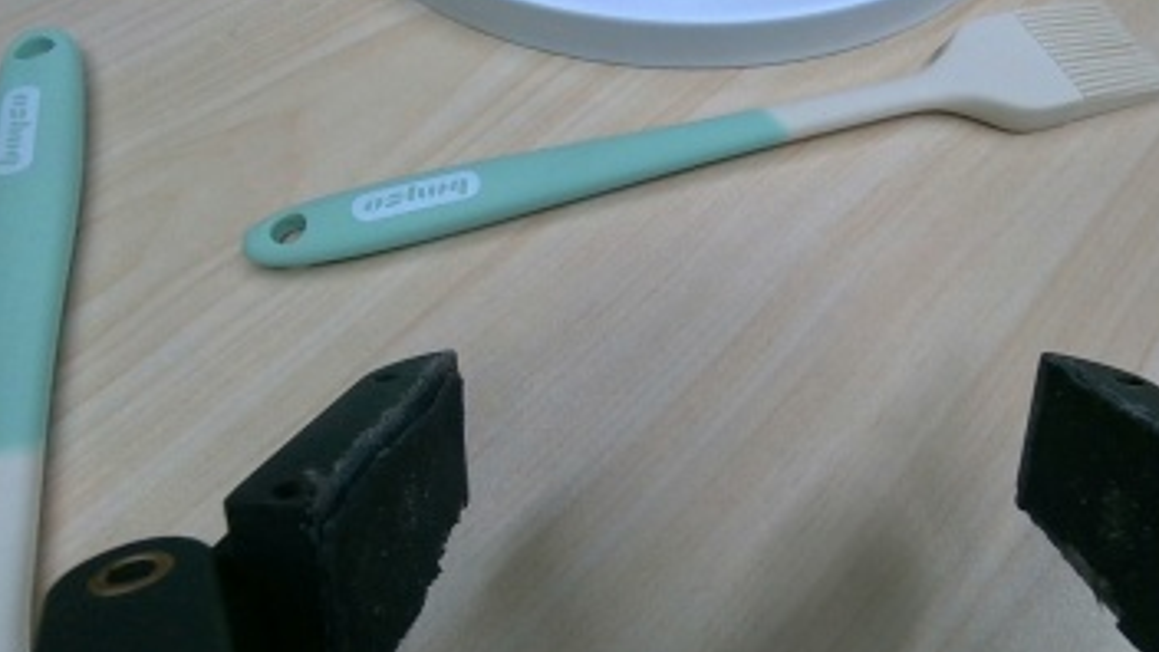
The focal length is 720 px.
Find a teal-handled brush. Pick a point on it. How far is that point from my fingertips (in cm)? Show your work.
Where the fingertips would meet: at (746, 386), depth ≈ 11.2 cm
Teal-handled brush: at (1042, 67), depth ≈ 15.9 cm
Ahead = object depth - fingertip depth = 15.9 - 11.2 = 4.7 cm
Right of the fingertips ≈ 7.1 cm
Down from the fingertips ≈ -6.9 cm
Straight-line distance = √(ahead² + right² + down²) = √(4.7² + 7.1² + (-6.9)²) = 11.0 cm
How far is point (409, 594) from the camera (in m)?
0.078
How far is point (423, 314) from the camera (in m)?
0.134
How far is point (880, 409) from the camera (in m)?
0.128
